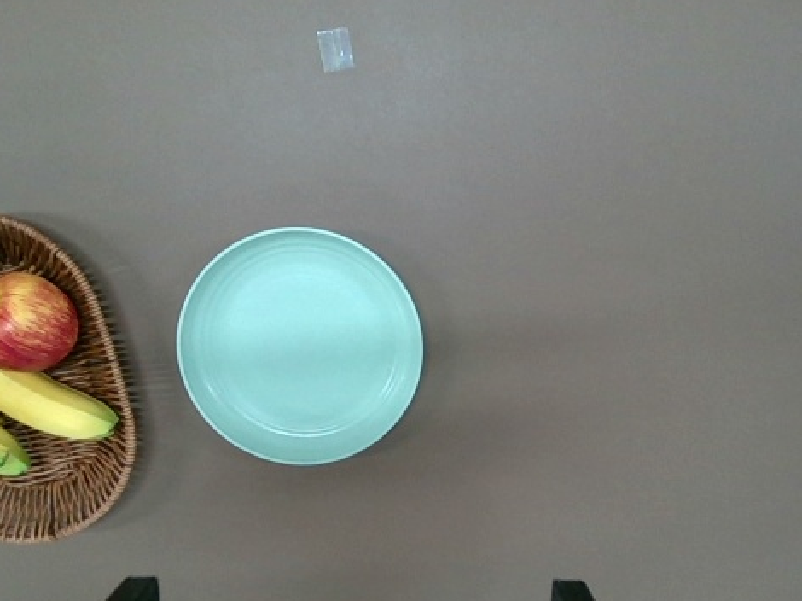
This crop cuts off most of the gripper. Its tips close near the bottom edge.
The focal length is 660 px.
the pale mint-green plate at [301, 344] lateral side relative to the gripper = Left
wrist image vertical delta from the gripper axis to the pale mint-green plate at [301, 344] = 3 centimeters up
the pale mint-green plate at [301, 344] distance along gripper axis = 40 centimeters
